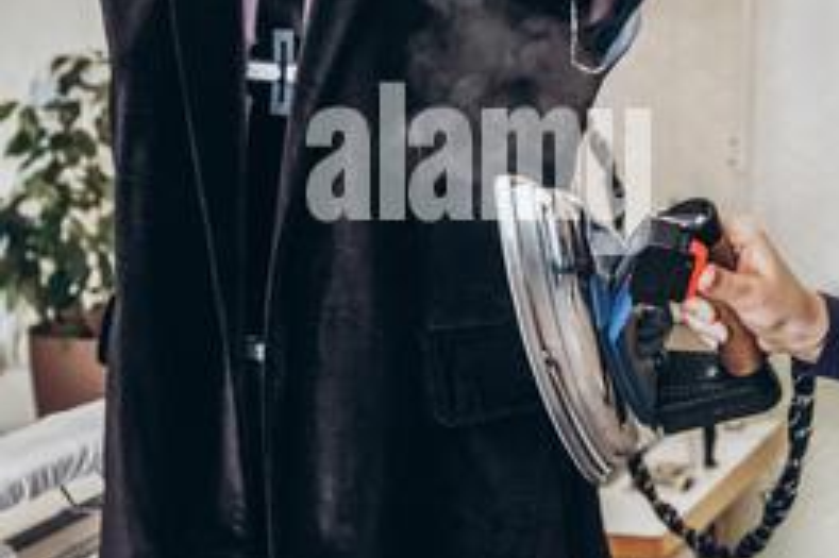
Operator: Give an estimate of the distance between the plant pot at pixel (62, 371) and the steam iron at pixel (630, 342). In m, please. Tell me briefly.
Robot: I'd say 0.86 meters.
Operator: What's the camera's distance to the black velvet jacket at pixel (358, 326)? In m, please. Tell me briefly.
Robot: The black velvet jacket at pixel (358, 326) sits about 2.14 meters away.
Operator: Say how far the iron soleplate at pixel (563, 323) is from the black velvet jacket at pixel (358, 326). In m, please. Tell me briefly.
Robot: Just about 0.15 meters.
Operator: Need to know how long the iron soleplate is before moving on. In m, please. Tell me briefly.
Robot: It measures roughly 0.22 meters.
